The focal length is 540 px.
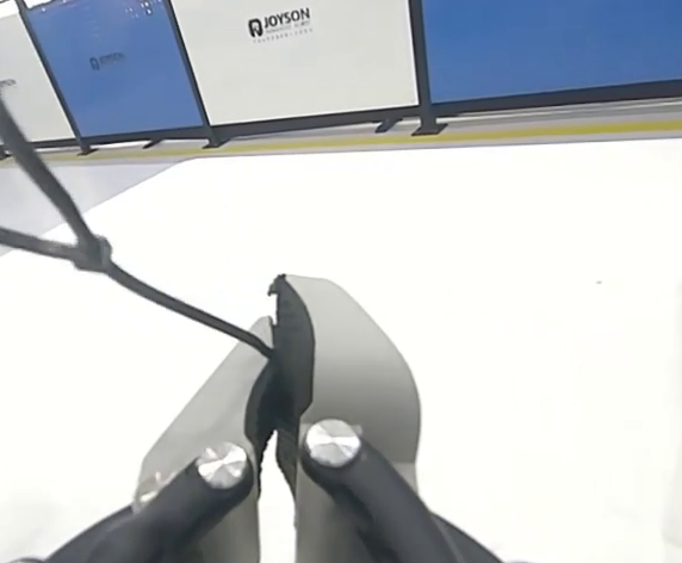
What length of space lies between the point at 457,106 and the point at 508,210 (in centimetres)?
185.7

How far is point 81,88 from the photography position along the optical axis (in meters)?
3.01

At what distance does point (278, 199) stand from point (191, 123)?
2558 mm

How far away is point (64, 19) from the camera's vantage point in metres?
2.78

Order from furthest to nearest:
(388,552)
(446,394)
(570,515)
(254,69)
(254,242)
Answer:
(254,69) > (254,242) > (446,394) > (570,515) > (388,552)

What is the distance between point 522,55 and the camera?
1.82 meters

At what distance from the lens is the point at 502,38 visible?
1.83 metres

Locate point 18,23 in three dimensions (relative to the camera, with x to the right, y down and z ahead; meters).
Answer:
(-1.795, -1.417, 2.948)

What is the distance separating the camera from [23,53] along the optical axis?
3.06 m

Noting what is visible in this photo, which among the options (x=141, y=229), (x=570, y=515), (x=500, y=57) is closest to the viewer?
(x=570, y=515)

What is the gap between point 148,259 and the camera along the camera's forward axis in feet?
1.46

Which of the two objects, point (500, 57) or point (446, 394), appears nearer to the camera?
point (446, 394)

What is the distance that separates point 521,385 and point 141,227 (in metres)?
0.39

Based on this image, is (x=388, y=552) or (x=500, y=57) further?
(x=500, y=57)

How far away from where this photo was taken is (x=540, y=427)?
9.04 inches

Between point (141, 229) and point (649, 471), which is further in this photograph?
point (141, 229)

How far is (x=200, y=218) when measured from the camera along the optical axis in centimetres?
50.1

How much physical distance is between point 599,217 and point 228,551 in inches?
14.10

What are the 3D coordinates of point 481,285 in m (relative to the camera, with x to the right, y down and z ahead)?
(0.084, 0.004, 0.328)

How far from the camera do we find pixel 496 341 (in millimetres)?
283

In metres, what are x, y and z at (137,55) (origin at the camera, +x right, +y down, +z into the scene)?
(-1.045, -1.138, 2.727)

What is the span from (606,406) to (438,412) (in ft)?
0.24

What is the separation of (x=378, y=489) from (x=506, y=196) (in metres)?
0.38
